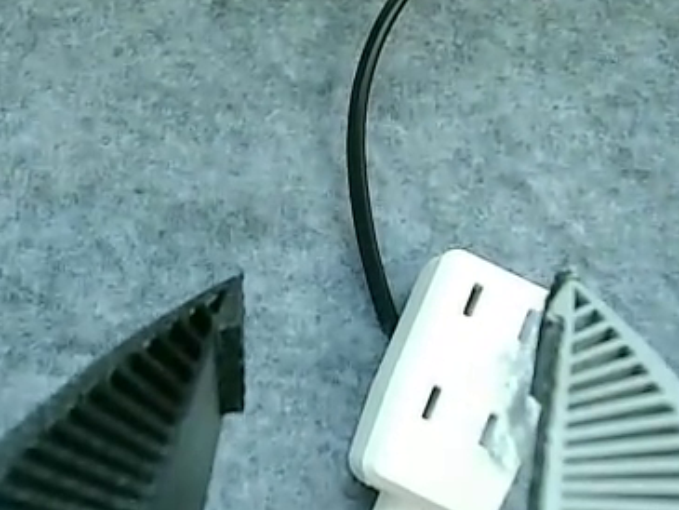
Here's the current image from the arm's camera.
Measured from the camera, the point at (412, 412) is 16.4 cm away.
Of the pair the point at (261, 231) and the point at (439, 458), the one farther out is the point at (261, 231).
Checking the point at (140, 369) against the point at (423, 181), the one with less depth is the point at (140, 369).
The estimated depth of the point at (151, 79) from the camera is 20.1 cm.
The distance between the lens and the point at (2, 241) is 18.3 cm.
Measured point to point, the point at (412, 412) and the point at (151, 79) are 10.1 cm apart.
